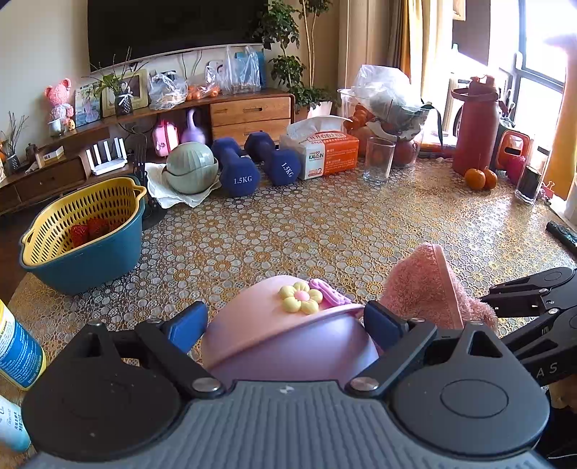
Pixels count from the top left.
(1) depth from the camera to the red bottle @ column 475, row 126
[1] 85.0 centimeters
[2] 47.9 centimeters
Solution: [2]
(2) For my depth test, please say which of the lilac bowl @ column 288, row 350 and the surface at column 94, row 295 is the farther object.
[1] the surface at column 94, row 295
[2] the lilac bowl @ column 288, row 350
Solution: [1]
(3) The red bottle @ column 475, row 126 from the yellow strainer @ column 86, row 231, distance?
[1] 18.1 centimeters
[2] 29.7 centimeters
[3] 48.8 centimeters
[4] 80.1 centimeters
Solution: [4]
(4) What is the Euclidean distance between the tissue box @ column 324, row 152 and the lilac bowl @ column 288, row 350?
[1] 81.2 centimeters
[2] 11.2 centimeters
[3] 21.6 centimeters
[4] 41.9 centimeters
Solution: [4]
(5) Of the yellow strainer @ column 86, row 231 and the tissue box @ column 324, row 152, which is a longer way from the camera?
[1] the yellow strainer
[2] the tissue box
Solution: [2]
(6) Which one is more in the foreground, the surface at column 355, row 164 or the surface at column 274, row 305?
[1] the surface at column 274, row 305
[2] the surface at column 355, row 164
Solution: [1]
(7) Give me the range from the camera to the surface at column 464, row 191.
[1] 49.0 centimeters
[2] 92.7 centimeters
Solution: [1]
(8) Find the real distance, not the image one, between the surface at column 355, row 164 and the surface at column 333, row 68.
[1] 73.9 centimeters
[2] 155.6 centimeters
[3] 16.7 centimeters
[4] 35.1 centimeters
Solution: [2]
